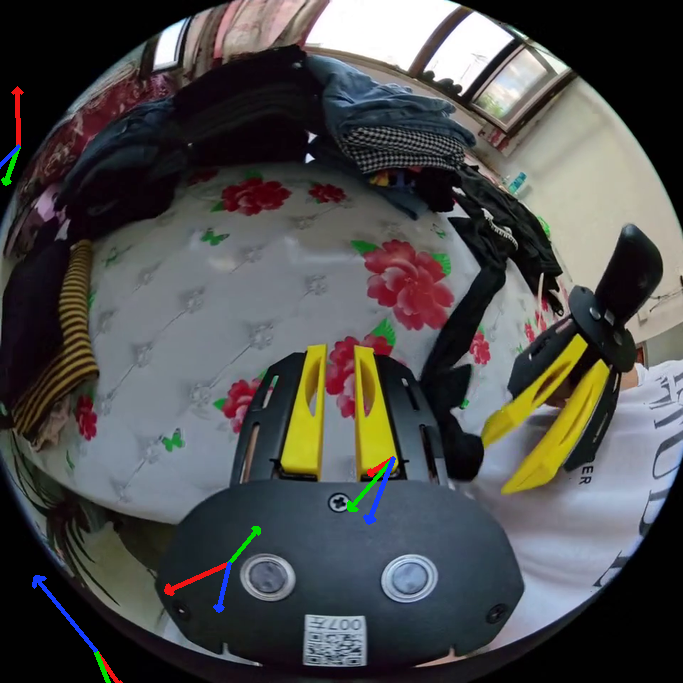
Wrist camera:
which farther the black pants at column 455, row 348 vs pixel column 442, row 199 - pixel column 442, row 199
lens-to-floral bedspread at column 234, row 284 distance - 0.245 m
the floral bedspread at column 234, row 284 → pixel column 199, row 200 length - 0.232 m
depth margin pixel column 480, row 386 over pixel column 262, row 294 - 0.057 m
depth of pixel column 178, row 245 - 0.232 m
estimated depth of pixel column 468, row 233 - 0.430 m
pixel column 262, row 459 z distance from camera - 0.061 m
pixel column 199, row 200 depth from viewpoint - 0.260 m
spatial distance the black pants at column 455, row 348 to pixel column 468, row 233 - 0.367 m
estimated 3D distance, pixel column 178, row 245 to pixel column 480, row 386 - 0.573 m
